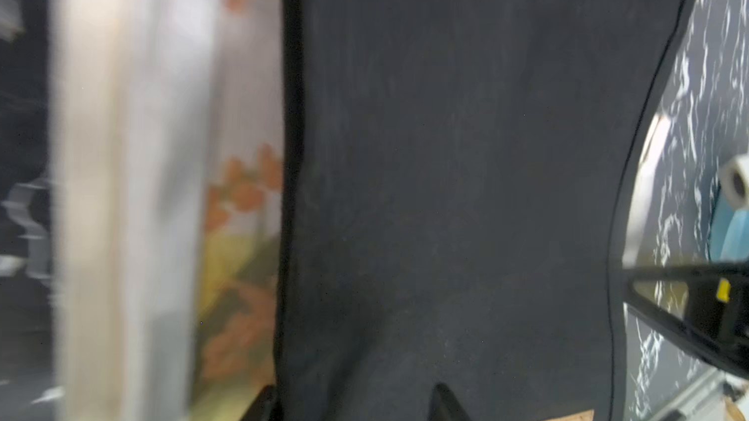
To land the fingertips on the black cloth @ [459, 182], translate the gripper 3.9 cm right, 4.0 cm up and 5.8 cm forward.
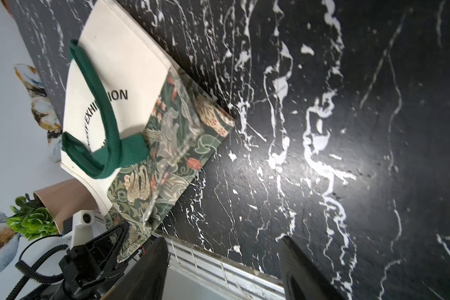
To land the fingertips on the bag @ [116, 80], translate the gripper 15.5 cm left, 5.2 cm up and 19.7 cm forward.
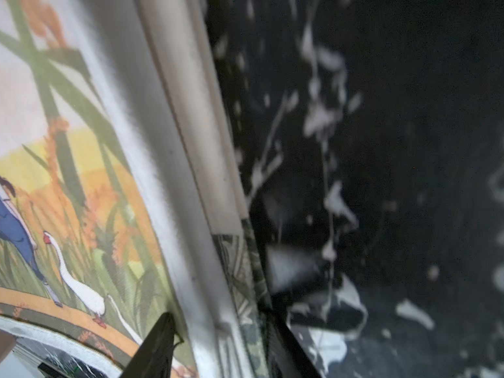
To land the fingertips on the bag @ [35, 169], translate the gripper 8.8 cm left, 5.3 cm up and 3.4 cm forward.
